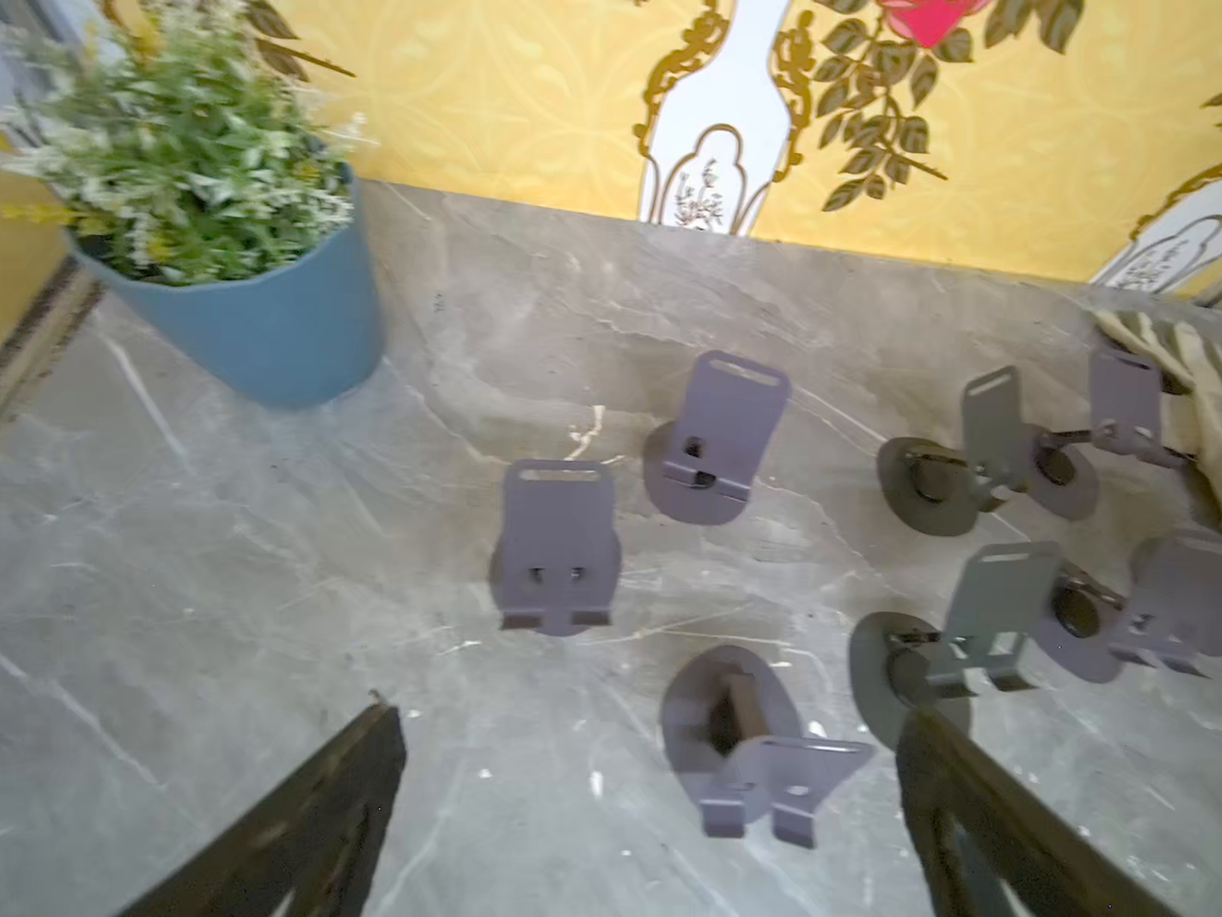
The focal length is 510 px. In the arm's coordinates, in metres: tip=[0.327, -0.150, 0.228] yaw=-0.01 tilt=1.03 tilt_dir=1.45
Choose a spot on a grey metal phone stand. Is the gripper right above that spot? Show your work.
Grey metal phone stand: pixel (751, 769)
Spot straight below the gripper: (567, 767)
Gap right in the picture ≈ 0.080 m
Gap up in the picture ≈ -0.001 m
Picture right, in the arm's axes = (cos(yaw), sin(yaw)) = (cos(-0.01), sin(-0.01)) = (1.000, -0.010)
Picture up, in the arm's axes = (-sin(yaw), cos(yaw)) = (0.010, 1.000)
Move = gap right × picture right + gap up × picture up = 0.080 × (1.000, -0.010) + (-0.001) × (0.010, 1.000) = (0.080, -0.002) m
Goal = tip + move = (0.327, -0.150) + (0.080, -0.002) = (0.407, -0.152) m
Distance to move = √(0.080² + (-0.002)²) = 0.080 m
Lined up (within 0.02 m)? 0.080 ≥ 0.02, so no
